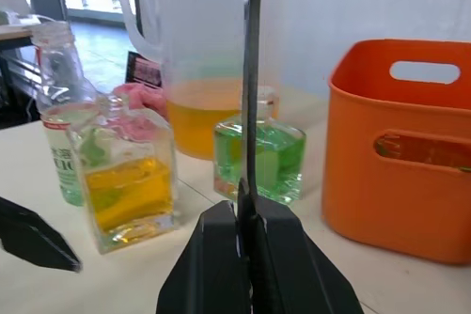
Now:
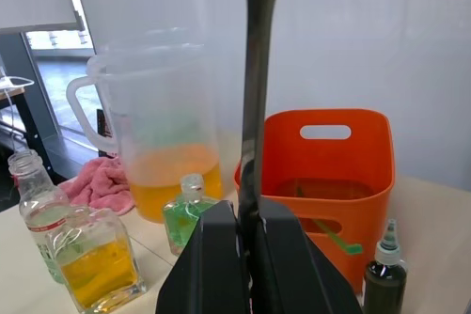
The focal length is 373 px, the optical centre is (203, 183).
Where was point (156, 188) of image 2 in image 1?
[203, 113]
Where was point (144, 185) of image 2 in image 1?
[188, 109]
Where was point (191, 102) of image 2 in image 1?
[266, 6]
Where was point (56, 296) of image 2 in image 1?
[67, 218]
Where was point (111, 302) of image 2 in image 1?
[133, 233]
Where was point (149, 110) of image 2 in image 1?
[212, 9]
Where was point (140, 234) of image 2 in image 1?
hidden
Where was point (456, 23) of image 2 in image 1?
out of view
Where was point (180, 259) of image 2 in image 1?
on the gripper
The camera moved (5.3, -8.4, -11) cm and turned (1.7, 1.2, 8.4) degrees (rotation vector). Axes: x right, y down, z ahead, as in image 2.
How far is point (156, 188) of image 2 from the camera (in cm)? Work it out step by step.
Same point in image 1: (203, 113)
Lens distortion: small
Corrected for the turn = (203, 113) rotated by (-1.7, -1.2, -8.4) degrees = (186, 126)
Parallax in y = 126 - 188 = -62 px
Pixels from centre = 126 - 183 = -57 px
Depth = (focal length * move down - pixels from centre * move ahead) / parallax = (373 * (-8.4) - (-57) * (-11)) / (-62) = (-3133.2 - 627) / (-62) = -3760.2 / (-62) = 60.6 cm
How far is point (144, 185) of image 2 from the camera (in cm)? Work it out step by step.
Same point in image 1: (188, 109)
Lens distortion: small
Corrected for the turn = (188, 109) rotated by (-1.7, -1.2, -8.4) degrees = (170, 124)
Parallax in y = 124 - 185 = -61 px
Pixels from centre = 124 - 183 = -59 px
Depth = (focal length * move down - pixels from centre * move ahead) / parallax = (373 * (-8.4) - (-59) * (-11)) / (-61) = (-3133.2 - 649) / (-61) = -3782.2 / (-61) = 62.0 cm
